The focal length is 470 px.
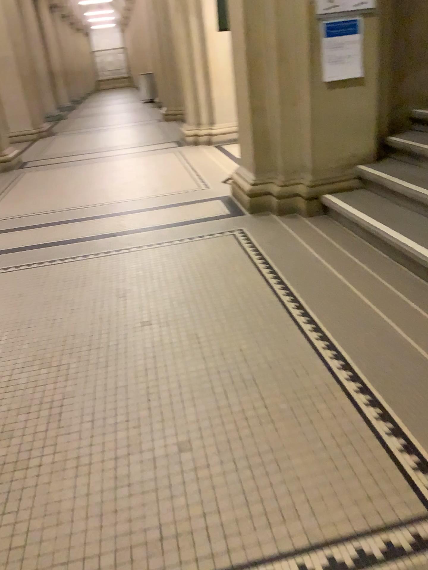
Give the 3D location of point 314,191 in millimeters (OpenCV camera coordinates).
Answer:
(812, -700, 3779)

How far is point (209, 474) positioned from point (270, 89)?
3052mm

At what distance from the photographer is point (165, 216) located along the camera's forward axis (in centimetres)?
427

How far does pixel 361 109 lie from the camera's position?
350cm

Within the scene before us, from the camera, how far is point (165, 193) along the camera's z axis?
494cm

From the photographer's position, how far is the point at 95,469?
5.22ft

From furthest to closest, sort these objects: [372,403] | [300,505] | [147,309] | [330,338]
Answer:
[147,309]
[330,338]
[372,403]
[300,505]

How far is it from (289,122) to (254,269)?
56.2 inches

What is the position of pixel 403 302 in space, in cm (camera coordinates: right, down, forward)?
(97, 12, 240)

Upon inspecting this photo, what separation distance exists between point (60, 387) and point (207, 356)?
2.15 ft

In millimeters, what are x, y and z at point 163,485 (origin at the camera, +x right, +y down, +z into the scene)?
(-160, 658, 1501)

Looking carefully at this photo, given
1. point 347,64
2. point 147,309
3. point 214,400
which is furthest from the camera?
point 347,64

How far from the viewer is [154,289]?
2.87 metres

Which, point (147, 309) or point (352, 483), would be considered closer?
point (352, 483)

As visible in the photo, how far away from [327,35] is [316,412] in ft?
8.84

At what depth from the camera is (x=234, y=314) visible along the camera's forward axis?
2.48 metres

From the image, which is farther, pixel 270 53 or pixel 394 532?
pixel 270 53

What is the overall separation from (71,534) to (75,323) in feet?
4.42

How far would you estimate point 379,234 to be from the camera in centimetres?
294

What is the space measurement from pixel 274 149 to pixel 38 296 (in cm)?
217

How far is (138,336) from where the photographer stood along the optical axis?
238 cm

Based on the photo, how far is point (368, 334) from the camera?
85.3 inches

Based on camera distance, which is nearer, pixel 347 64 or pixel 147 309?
pixel 147 309
